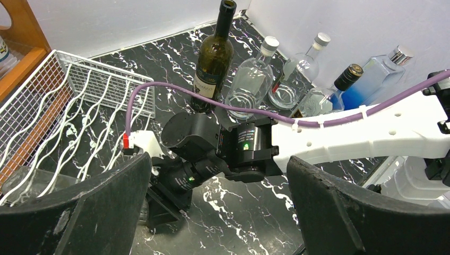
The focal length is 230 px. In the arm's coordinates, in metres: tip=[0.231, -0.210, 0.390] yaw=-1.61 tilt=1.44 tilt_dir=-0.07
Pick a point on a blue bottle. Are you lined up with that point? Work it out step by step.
Blue bottle: at (383, 69)
Going straight down, the gripper lands at: (174, 236)
Gap right in the image ≈ 0.348 m
Gap up in the image ≈ 0.270 m
Image right, in the arm's axes = (cos(yaw), sin(yaw)) = (cos(-1.61), sin(-1.61)) = (-0.039, -0.999)
Image up, in the arm's axes = (-sin(yaw), cos(yaw)) = (0.999, -0.039)
Move = gap right · image right + gap up · image up = 0.348 · (-0.039, -0.999) + 0.270 · (0.999, -0.039) = (0.256, -0.358) m
Target = tip + move = (0.231, -0.210) + (0.256, -0.358) = (0.487, -0.568) m
Distance to move = √(0.256² + (-0.358)²) = 0.440 m
Lined up (within 0.02 m)? 0.440 ≥ 0.02, so no
